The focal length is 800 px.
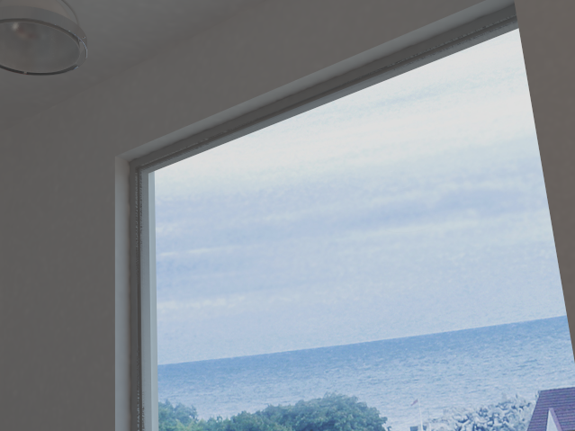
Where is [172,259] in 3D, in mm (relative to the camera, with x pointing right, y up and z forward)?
(-600, -232, 4221)

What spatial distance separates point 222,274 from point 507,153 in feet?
5.08

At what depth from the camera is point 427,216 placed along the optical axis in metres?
3.34

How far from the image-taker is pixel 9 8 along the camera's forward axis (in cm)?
274

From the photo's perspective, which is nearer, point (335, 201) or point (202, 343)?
point (335, 201)

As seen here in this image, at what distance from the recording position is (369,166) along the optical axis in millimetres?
3581

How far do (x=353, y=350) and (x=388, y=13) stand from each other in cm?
149

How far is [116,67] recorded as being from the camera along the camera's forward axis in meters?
4.58

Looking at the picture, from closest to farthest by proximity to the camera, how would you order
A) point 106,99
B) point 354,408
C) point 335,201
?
point 354,408
point 335,201
point 106,99

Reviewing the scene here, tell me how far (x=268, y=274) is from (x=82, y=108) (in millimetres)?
1737

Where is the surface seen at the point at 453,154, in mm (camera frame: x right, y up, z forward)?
(700, 257, 3329)

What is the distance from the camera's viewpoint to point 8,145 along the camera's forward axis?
5176mm

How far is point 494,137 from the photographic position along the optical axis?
3.23m

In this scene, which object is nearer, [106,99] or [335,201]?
[335,201]

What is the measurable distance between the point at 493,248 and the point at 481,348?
398mm

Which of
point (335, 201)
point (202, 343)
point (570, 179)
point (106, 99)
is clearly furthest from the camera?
point (106, 99)

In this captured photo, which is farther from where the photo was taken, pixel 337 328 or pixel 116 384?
pixel 116 384

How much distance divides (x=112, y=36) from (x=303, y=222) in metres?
1.49

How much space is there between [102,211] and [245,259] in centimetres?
101

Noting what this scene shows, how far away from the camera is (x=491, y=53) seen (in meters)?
3.33

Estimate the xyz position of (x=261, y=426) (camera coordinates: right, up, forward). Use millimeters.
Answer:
(-119, -963, 3612)

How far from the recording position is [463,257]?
319cm

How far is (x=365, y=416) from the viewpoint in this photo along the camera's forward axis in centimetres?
329
